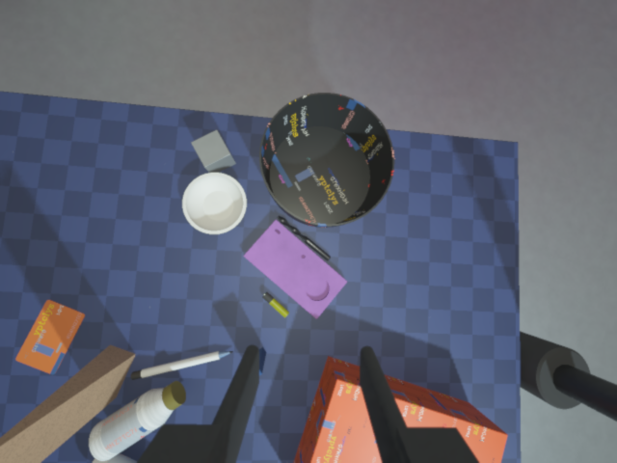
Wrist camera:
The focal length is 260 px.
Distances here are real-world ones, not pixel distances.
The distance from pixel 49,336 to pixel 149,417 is 7.2 inches.
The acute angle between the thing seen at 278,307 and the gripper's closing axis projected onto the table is 42°.
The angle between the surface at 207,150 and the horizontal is 0°.
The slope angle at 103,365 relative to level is 90°.
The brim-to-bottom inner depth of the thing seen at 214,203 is 0.8 inches.
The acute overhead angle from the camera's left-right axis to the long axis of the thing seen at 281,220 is 39°.
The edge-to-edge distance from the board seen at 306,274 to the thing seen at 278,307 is 0.7 inches.
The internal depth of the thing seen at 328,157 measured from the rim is 2.9 inches.
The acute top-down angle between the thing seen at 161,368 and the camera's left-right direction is 12°.
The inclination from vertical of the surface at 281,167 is 90°.
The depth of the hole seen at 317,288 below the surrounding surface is 0.2 inches.
